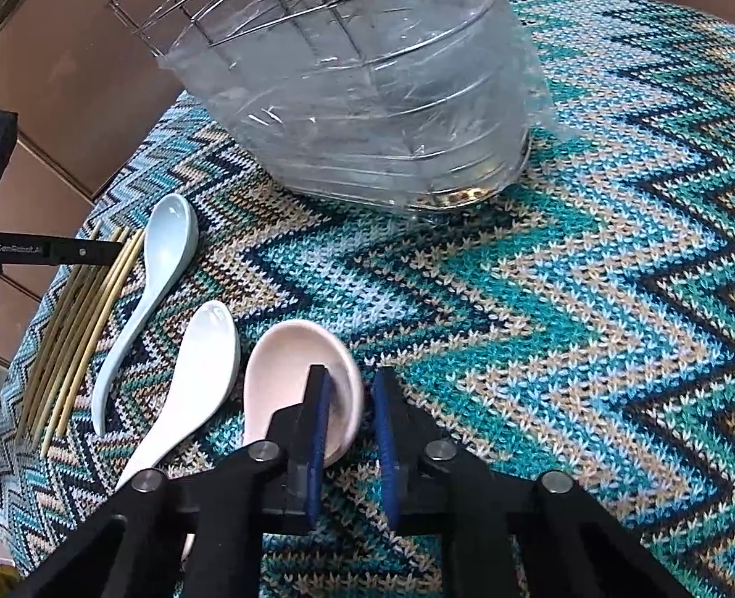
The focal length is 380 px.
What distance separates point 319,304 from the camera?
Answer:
Approximately 5.9 in
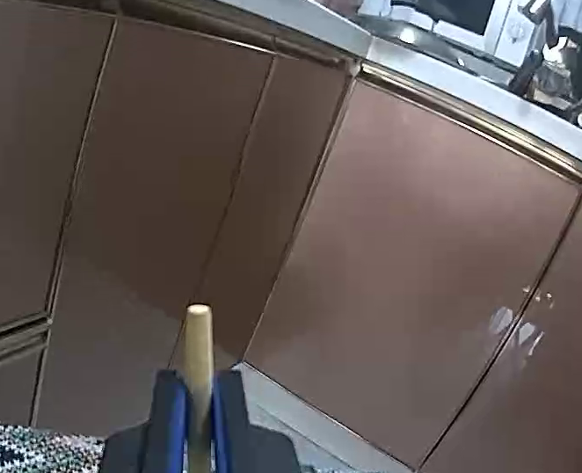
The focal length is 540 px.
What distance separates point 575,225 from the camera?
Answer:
Approximately 32.2 in
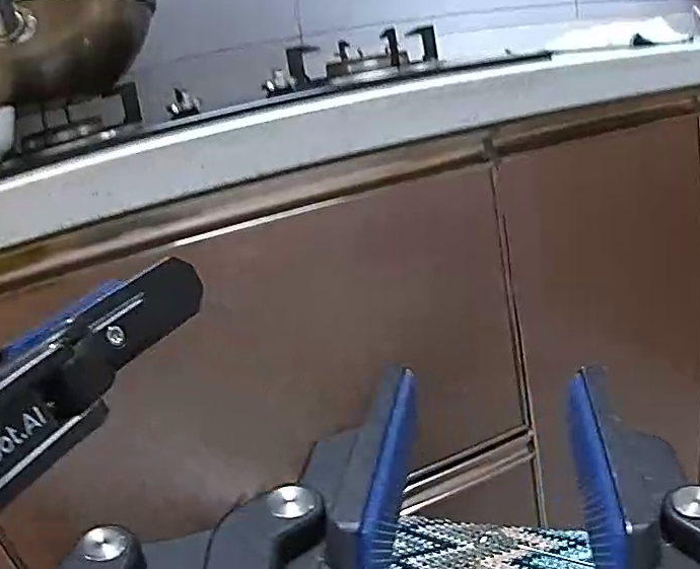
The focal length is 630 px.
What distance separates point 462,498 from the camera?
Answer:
Approximately 26.0 in
